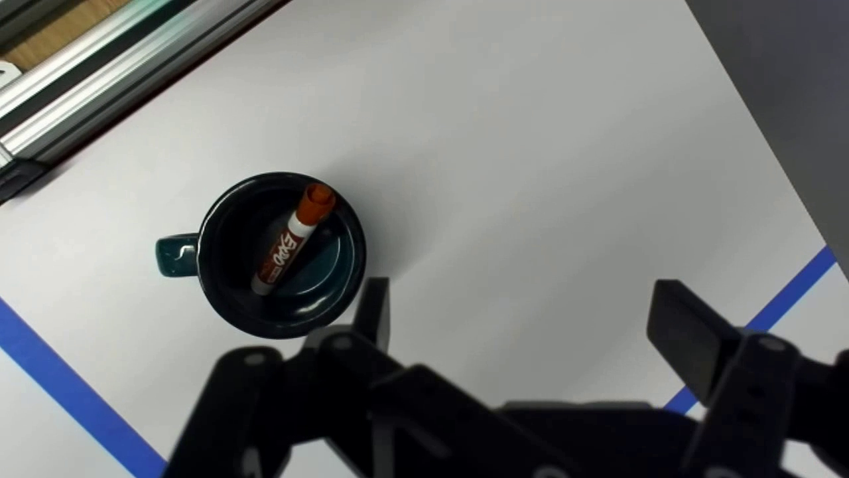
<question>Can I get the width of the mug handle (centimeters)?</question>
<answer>2.4 cm</answer>
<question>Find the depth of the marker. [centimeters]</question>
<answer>31.7 cm</answer>
